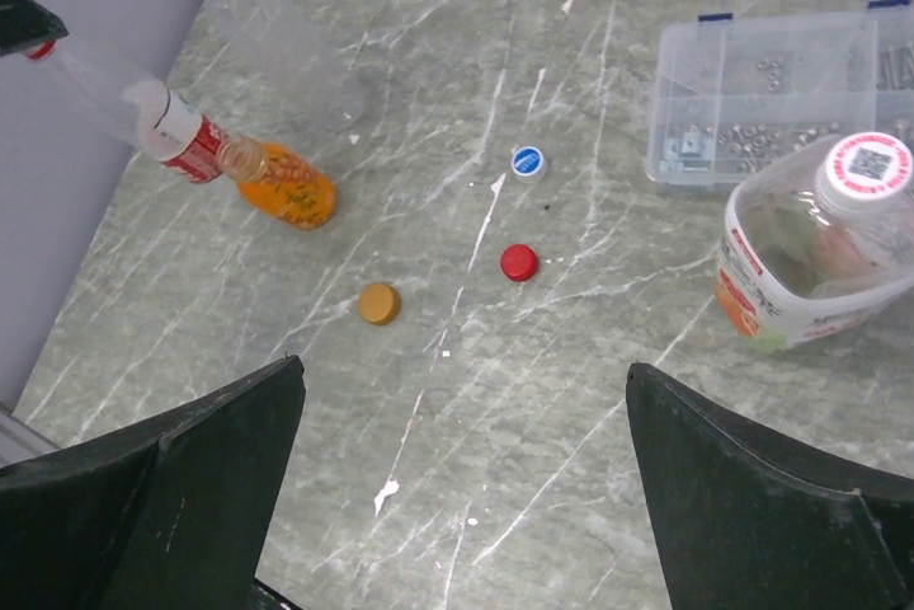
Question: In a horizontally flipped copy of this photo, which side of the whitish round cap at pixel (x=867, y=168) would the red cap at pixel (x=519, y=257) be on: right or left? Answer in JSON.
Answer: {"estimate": "right"}

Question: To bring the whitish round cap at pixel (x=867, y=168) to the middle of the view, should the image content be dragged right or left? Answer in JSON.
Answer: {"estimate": "left"}

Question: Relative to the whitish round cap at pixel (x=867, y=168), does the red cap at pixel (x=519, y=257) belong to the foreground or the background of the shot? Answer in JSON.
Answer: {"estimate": "the background"}

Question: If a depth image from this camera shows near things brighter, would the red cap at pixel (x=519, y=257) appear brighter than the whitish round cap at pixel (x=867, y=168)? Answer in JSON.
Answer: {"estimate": "no"}

